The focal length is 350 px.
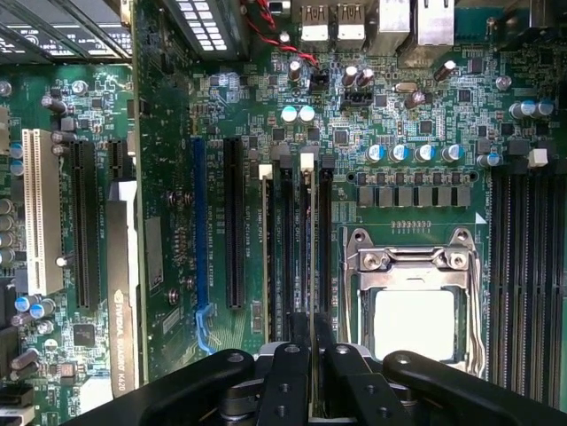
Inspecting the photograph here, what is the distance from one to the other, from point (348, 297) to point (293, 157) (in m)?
0.08

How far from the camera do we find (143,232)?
0.12m

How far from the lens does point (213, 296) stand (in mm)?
193

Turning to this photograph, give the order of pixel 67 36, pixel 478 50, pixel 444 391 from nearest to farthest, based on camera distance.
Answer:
pixel 444 391 → pixel 67 36 → pixel 478 50

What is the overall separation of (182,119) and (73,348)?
143 millimetres

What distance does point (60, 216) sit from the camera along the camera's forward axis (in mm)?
190

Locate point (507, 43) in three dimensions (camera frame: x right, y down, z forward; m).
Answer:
(0.115, -0.089, 0.177)

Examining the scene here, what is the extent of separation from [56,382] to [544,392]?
0.27 m

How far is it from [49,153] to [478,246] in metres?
0.23

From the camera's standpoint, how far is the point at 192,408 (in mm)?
87

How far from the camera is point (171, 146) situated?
0.15m

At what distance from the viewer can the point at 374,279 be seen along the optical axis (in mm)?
186

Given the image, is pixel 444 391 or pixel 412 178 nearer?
pixel 444 391

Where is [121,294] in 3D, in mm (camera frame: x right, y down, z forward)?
(-57, 27, 123)

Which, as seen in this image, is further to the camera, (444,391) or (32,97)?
(32,97)

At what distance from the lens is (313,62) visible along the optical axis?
16.3 centimetres

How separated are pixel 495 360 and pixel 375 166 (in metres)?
0.13

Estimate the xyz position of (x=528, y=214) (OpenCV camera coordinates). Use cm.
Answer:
(13.4, -0.1, 18.8)

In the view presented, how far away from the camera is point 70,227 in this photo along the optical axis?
7.58 inches

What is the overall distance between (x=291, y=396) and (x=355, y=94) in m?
0.15

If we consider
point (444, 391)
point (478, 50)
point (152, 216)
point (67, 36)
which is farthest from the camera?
point (478, 50)

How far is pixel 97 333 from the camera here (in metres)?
0.20

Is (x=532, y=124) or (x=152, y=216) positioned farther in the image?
(x=532, y=124)
